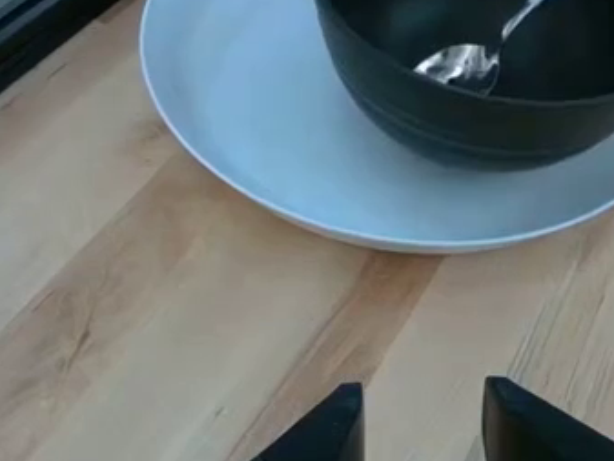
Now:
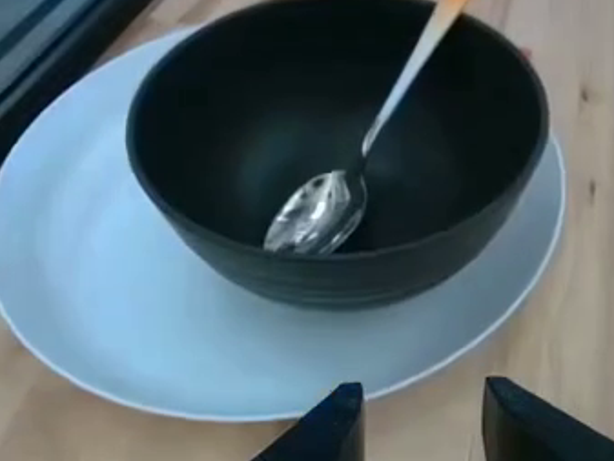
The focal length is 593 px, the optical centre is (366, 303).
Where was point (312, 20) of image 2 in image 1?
out of view
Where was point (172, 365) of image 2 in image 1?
[286, 182]
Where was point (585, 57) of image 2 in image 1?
out of view
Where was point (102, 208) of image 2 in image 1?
[243, 32]
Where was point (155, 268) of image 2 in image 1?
[284, 97]
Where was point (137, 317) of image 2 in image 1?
[261, 135]
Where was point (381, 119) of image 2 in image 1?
[532, 1]
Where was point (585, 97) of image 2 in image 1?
out of view
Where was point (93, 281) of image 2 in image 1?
[226, 94]
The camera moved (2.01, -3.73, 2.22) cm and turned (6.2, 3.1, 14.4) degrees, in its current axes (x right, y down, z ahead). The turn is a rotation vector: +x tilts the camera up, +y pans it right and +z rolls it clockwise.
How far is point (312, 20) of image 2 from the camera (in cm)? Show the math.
Match in image 1: out of view, so can't triangulate
Estimated depth: about 26.3 cm
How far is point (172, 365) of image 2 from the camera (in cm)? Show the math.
Match in image 1: (286, 182)
Lens distortion: small
Without the rotation = (286, 182) rotated by (-6.2, -3.1, -14.4) degrees = (235, 274)
Parallax in y = 274 - 365 = -91 px
Pixels from centre = 274 - 303 = -29 px
Depth = (focal length * move down - pixels from centre * move ahead) / parallax = (593 * (-3.73) - (-29) * 2.22) / (-91) = (-2211.89 - (-64.38)) / (-91) = -2147.51 / (-91) = 23.6 cm
